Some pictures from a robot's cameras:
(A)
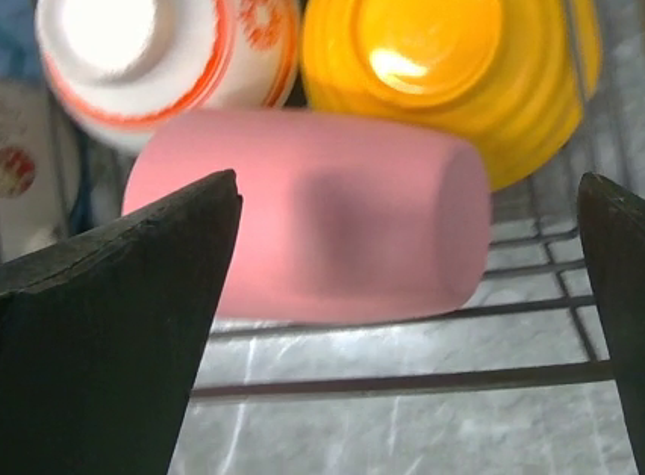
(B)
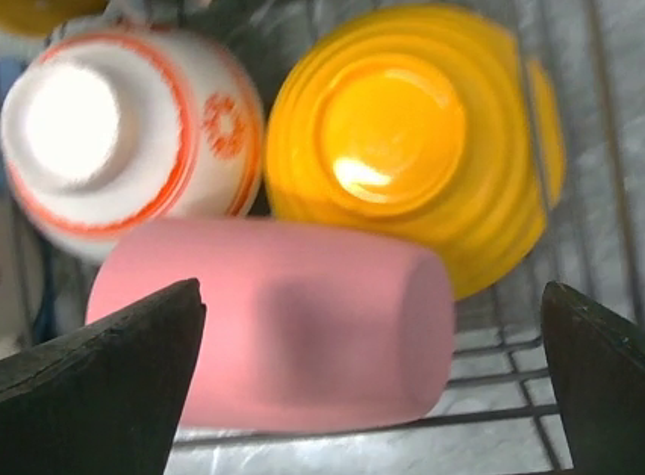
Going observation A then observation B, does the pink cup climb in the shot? no
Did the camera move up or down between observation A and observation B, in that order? up
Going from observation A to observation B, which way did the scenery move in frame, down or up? down
